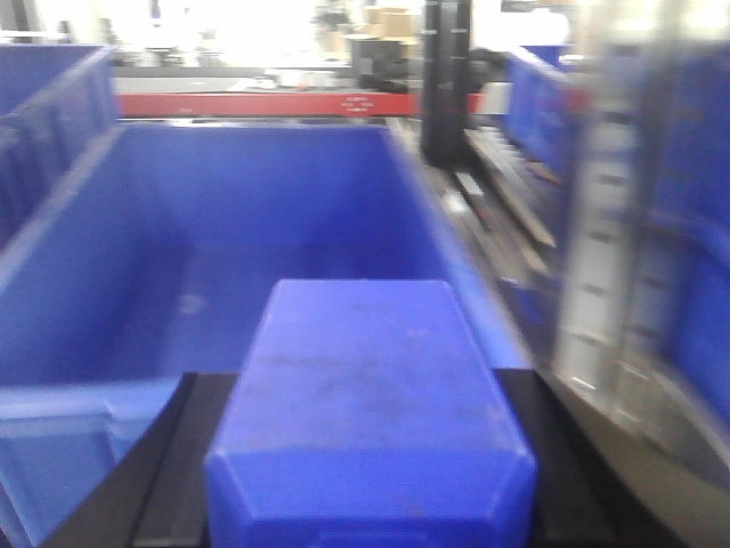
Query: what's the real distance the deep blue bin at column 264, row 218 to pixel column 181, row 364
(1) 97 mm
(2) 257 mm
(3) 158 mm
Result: 2
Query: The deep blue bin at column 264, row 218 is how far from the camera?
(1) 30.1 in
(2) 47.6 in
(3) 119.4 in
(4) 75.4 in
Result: 1
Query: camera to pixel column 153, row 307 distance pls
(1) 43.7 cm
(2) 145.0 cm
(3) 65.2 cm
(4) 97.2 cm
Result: 3
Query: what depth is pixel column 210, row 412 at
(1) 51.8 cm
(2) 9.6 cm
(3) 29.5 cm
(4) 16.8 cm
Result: 2
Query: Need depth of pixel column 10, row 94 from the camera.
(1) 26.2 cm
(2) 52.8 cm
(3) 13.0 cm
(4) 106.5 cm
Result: 4
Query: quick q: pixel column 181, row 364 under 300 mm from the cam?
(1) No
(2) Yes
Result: 1
